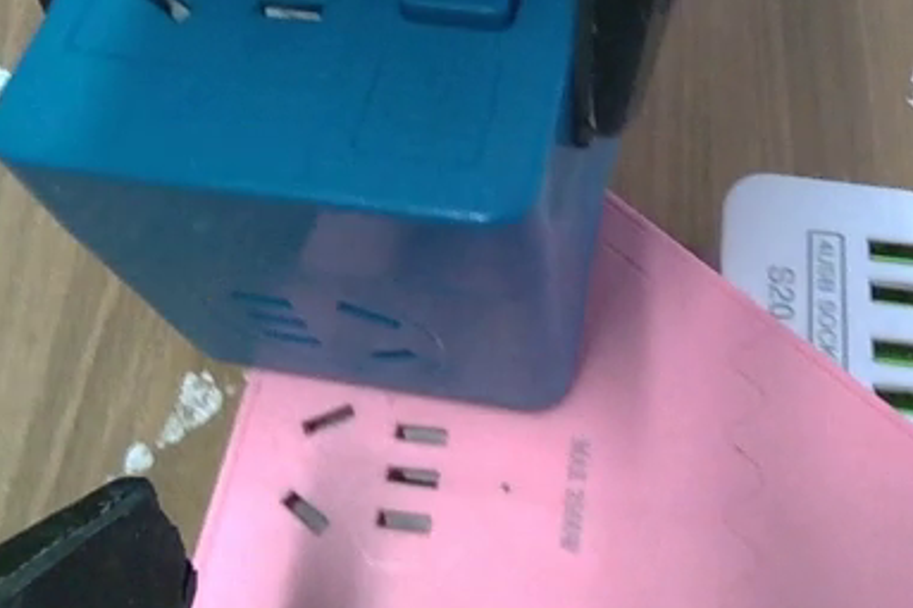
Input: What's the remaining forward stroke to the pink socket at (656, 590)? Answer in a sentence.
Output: Ignoring sideways offset, the pink socket at (656, 590) is ahead of the fingertips along the tool axis by 2 cm.
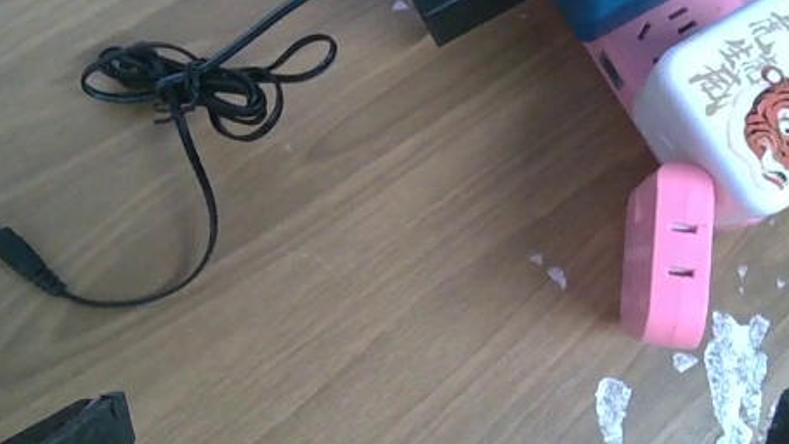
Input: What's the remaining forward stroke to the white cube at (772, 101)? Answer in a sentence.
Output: Ignoring sideways offset, the white cube at (772, 101) is ahead of the fingertips along the tool axis by 11 cm.
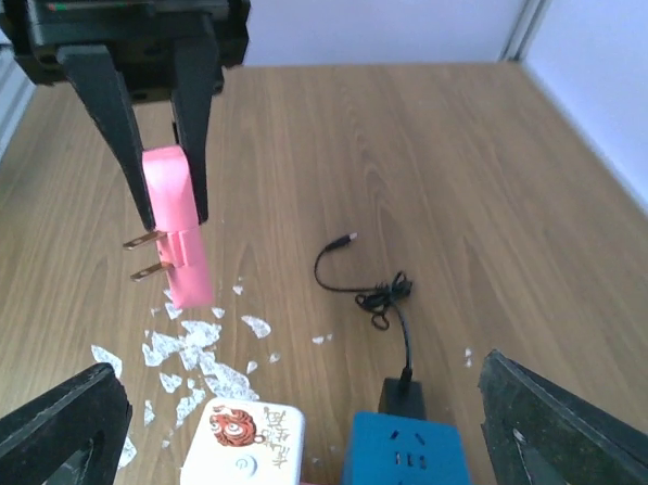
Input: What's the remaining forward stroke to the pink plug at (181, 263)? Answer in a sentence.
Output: Ignoring sideways offset, the pink plug at (181, 263) is ahead of the fingertips along the tool axis by 7 cm.
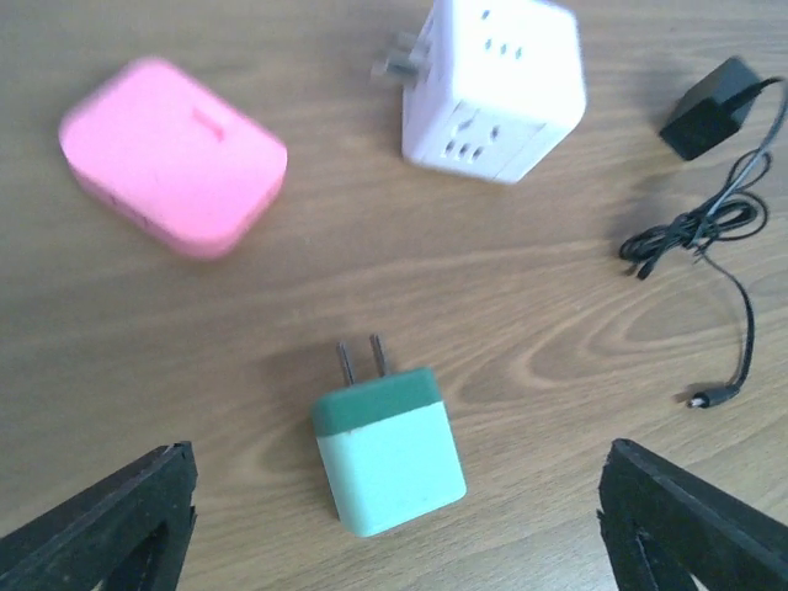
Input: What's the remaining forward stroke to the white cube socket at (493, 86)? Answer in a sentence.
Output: Ignoring sideways offset, the white cube socket at (493, 86) is ahead of the fingertips along the tool axis by 12 cm.
